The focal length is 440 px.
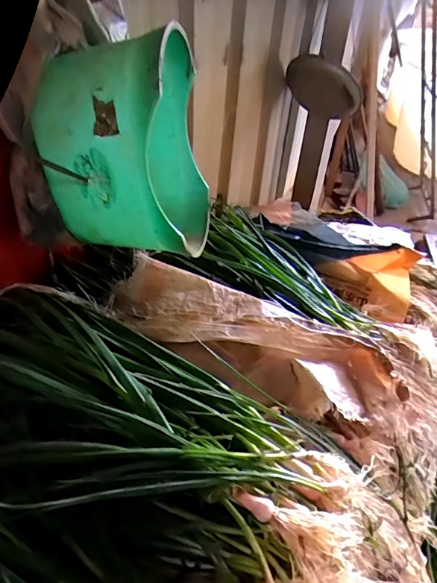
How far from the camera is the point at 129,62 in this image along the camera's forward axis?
1.751ft

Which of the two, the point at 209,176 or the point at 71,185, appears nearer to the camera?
the point at 71,185

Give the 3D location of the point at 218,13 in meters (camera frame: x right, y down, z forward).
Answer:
(0.001, -0.643, 1.012)

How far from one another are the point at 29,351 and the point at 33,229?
7.11 inches

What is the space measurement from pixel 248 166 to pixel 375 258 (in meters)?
0.559

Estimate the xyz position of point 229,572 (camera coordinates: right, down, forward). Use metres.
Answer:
(0.011, 0.288, 0.448)

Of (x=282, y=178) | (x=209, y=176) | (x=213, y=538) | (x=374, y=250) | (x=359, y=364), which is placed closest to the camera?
(x=213, y=538)

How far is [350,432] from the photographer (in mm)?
633

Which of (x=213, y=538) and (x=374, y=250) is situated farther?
(x=374, y=250)

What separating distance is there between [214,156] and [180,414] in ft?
2.754

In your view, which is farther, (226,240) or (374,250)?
(374,250)

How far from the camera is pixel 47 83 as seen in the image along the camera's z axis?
55.8 centimetres

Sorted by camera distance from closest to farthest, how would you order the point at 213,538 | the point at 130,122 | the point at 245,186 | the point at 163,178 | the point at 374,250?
the point at 213,538 < the point at 130,122 < the point at 163,178 < the point at 374,250 < the point at 245,186

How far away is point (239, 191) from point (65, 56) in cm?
83.6

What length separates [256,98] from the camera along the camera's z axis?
1.267 m

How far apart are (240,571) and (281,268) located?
50.5 cm

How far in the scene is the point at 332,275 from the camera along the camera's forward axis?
0.995 m

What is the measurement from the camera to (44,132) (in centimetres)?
57.0

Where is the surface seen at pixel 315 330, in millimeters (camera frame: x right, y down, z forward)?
(140, 57, 636)

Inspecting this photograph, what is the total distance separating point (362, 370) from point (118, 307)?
388 millimetres

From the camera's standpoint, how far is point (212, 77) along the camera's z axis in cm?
105.4

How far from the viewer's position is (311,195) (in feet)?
5.718

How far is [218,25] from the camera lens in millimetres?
1018
